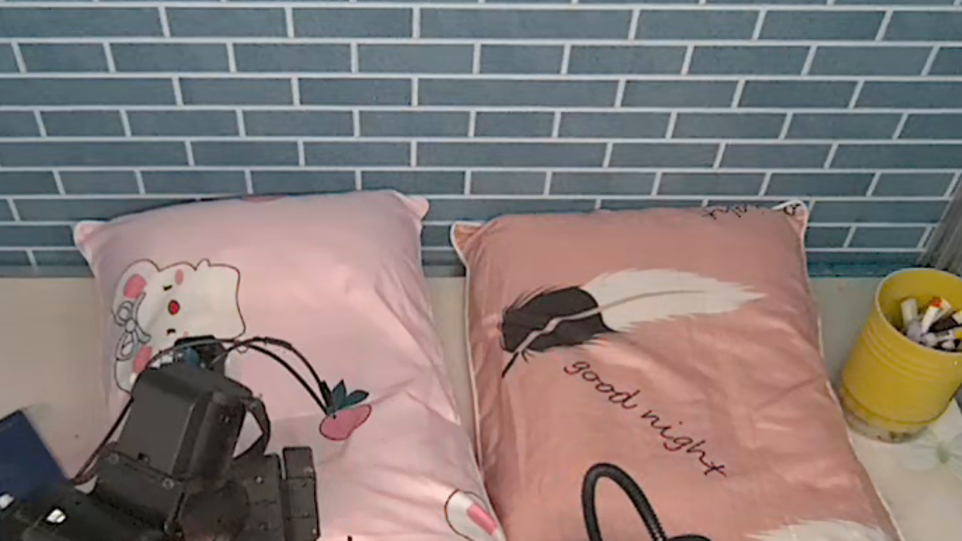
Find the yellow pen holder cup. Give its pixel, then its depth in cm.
(919, 341), 99.4 cm
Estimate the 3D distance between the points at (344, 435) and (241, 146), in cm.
38.3
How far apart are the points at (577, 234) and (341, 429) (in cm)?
40.9
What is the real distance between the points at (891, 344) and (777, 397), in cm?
11.5
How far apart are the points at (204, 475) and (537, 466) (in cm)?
45.0
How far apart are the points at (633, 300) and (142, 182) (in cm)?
56.4
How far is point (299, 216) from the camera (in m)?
1.15
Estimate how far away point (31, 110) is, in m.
1.10
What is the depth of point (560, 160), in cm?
114.5
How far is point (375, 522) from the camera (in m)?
0.88
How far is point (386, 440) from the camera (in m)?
0.94
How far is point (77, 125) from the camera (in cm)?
111.1
